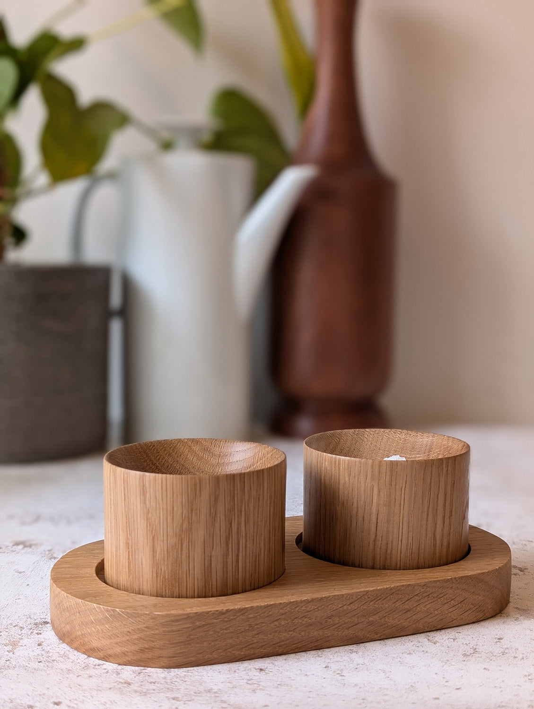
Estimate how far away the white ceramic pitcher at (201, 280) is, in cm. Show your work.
Edges: (219, 153), (197, 436)
Physical size ~ 25.4 cm
Apparent size = sqrt((219 - 197)**2 + (436 - 153)**2) = 284 px
Focal length ~ 750 px
Distance = focal length * physical size / apparent size = 750 * 25.4 / 284 = 67.1 cm
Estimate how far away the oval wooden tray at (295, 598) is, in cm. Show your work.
Edges: (51, 615), (509, 558)
Physical size ~ 18.0 cm
Apparent size = sqrt((509 - 51)**2 + (615 - 558)**2) = 462 px
Distance = focal length * physical size / apparent size = 750 * 18.0 / 462 = 29.2 cm
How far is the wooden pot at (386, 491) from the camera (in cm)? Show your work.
Edges: (303, 499), (468, 499)
Physical size ~ 7.0 cm
Apparent size = 468 - 303 = 165 px
Distance = focal length * physical size / apparent size = 750 * 7.0 / 165 = 31.8 cm
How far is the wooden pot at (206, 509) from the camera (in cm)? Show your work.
Edges: (104, 518), (285, 518)
Physical size ~ 7.0 cm
Apparent size = 285 - 104 = 181 px
Distance = focal length * physical size / apparent size = 750 * 7.0 / 181 = 29.0 cm
